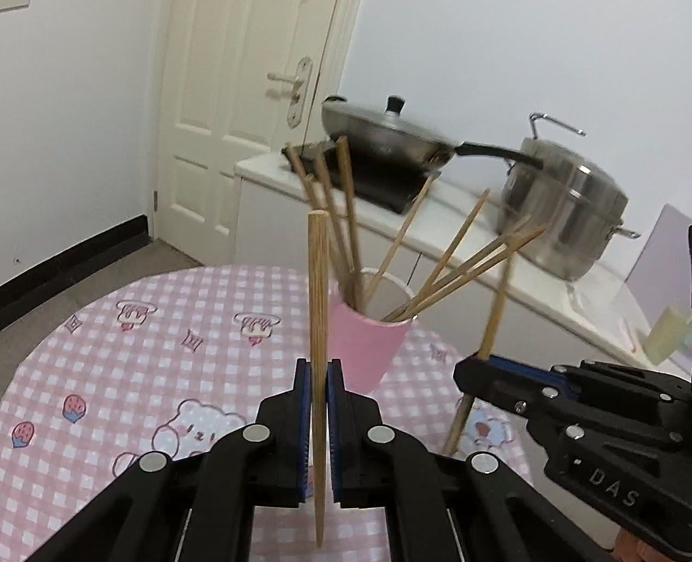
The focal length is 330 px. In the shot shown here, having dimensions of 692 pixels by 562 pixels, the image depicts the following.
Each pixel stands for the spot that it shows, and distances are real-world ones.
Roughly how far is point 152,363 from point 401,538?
0.32 metres

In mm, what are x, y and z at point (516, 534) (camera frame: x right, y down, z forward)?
(34, 47, 44)

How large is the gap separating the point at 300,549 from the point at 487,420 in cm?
25.1

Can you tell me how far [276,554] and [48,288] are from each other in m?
1.60

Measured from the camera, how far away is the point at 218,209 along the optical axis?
136.3cm

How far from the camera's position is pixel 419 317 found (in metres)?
0.59

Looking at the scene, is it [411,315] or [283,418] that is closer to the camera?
[283,418]

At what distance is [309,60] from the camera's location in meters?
0.90

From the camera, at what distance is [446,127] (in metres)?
0.85

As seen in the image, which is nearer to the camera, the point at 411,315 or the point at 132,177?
the point at 411,315

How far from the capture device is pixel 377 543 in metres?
0.21

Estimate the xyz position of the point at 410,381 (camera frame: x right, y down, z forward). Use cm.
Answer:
(7.5, 11.5, 36.9)

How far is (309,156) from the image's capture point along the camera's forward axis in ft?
2.02

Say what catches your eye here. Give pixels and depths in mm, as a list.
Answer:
- steel pot (565, 212): 520 mm
- pink checked cloth (153, 363): 293 mm
- pink cup (367, 344): 285 mm
- white door (240, 87): 1048 mm
- lidded wok (383, 133): 582 mm
- white counter (456, 212): 716 mm

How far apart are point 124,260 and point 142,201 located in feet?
1.12

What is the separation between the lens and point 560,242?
0.55 metres

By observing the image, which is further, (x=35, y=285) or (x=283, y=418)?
(x=35, y=285)

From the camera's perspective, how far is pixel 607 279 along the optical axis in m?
0.74
